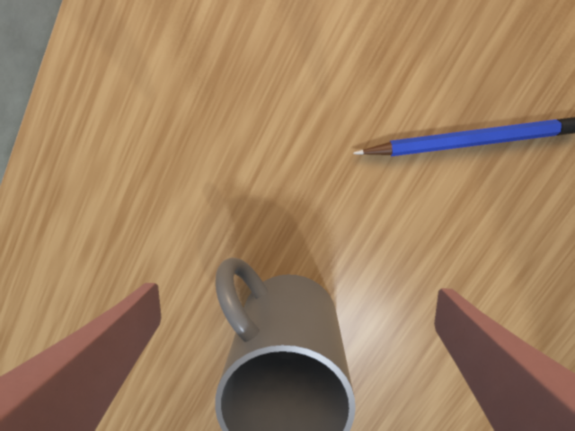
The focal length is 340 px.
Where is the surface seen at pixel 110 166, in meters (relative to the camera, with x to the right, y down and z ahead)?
(-0.121, -0.033, 0.235)

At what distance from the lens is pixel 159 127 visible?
228 mm

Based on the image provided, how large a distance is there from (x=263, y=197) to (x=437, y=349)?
0.562 feet

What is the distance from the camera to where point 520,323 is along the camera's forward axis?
0.819ft

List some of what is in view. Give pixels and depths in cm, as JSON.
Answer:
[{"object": "mug", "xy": [281, 375], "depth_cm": 24.0}, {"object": "pencil", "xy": [473, 137], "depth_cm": 21.4}]

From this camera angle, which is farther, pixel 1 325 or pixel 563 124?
pixel 1 325

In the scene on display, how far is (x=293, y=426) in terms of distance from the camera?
19.8cm

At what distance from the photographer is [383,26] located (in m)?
0.21

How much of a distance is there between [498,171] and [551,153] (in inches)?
1.35

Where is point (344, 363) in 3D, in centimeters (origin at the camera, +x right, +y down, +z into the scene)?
(3.0, 7.7, 17.9)

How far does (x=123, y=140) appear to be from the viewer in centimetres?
23.1

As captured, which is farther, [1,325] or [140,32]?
[1,325]

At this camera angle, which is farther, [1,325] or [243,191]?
[1,325]

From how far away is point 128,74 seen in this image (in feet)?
0.73

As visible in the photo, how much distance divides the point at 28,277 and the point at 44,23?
539 mm

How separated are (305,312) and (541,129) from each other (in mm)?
182

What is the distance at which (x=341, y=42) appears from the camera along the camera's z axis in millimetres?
213

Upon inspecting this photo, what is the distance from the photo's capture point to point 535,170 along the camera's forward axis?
0.741ft
